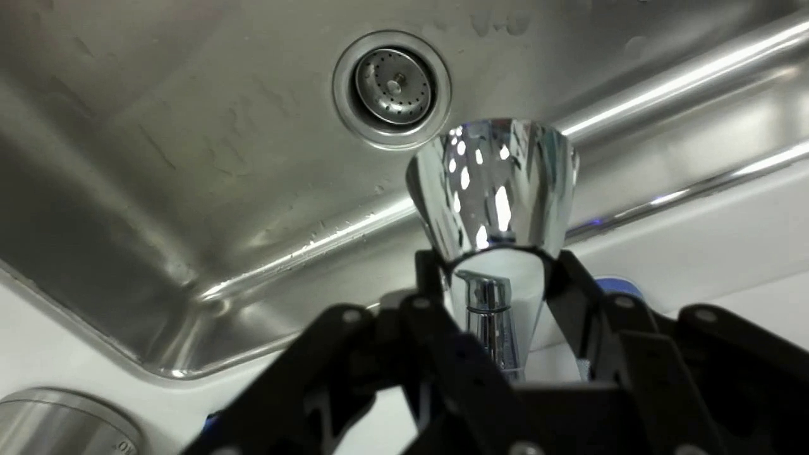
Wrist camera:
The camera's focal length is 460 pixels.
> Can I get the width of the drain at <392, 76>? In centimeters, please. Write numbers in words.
eleven centimetres
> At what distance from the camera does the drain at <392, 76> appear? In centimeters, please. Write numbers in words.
forty-four centimetres
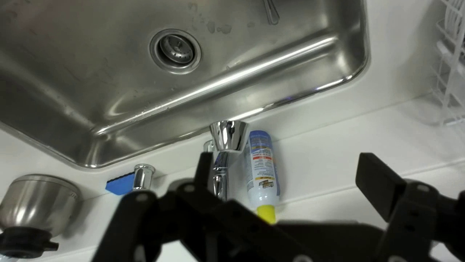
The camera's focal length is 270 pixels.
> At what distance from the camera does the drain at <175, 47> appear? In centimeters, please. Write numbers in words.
sixty centimetres
